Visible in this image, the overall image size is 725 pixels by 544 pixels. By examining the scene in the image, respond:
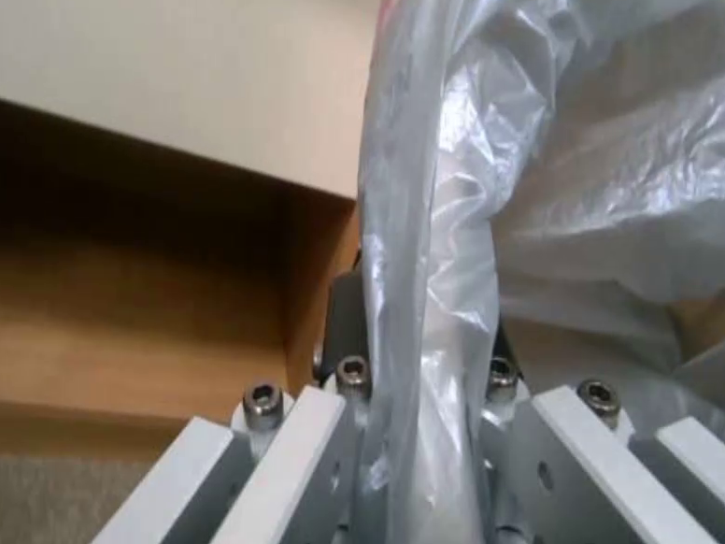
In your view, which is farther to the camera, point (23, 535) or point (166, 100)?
point (23, 535)

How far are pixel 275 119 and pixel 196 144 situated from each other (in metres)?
0.054

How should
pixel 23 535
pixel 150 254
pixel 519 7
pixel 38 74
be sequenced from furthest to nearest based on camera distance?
pixel 150 254 > pixel 23 535 > pixel 38 74 > pixel 519 7

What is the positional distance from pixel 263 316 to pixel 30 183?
308 millimetres

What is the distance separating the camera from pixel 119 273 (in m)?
0.507

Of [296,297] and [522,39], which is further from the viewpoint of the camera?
[296,297]

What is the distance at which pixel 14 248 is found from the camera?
18.56 inches

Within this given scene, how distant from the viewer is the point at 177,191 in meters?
0.610

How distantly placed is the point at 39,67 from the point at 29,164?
372mm

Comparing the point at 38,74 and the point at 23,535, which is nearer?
the point at 38,74

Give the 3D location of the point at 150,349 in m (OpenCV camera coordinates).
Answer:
(-0.218, 0.059, 0.462)

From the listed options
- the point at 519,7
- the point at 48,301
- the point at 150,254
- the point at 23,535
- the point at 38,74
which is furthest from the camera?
the point at 150,254

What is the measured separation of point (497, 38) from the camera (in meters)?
0.117

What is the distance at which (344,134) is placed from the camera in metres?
0.322

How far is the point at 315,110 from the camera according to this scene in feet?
1.014

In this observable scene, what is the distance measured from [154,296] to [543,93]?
484 mm

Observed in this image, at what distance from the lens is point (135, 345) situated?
0.458 metres

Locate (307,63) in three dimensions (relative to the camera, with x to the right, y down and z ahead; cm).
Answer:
(-3.6, -10.3, 29.2)

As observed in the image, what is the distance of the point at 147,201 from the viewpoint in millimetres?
600

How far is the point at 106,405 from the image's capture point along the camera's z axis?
406mm

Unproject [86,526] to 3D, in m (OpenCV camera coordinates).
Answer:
(-0.247, 0.170, 0.400)

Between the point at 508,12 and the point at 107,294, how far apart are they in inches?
19.19

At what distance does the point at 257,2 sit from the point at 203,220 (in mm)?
394
